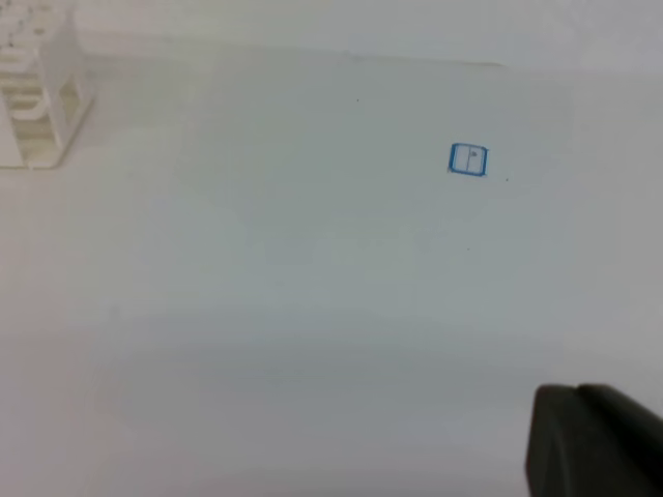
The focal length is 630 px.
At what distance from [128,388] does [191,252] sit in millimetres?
79

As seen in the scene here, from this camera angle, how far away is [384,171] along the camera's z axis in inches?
14.26

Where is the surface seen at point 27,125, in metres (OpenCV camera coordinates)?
(-0.151, -0.073, 0.328)

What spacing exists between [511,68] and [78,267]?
13.61 inches

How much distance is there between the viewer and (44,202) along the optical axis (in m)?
0.313

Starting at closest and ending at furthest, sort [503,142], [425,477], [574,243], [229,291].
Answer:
[425,477] < [229,291] < [574,243] < [503,142]

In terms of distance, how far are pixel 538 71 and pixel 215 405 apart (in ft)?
1.197

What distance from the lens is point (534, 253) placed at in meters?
0.323

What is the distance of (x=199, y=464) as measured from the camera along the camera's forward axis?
22.3cm

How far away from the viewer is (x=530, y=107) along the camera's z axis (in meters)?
0.433

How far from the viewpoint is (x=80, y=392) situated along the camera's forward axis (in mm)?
238

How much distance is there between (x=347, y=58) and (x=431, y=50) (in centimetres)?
6.4

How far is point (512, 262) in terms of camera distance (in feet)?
1.037

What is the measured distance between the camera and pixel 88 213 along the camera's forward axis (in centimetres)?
31.0

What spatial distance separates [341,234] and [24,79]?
17.2 cm

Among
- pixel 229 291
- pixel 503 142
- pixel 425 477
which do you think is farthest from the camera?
pixel 503 142

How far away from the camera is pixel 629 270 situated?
0.321 meters

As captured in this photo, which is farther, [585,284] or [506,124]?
[506,124]

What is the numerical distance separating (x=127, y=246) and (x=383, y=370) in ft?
0.435

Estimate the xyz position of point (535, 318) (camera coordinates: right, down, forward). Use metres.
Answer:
(0.098, 0.024, 0.290)

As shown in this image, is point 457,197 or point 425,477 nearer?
point 425,477

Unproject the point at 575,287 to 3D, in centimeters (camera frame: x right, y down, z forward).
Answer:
(12.4, 1.0, 30.8)

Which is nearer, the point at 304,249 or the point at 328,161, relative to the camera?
the point at 304,249
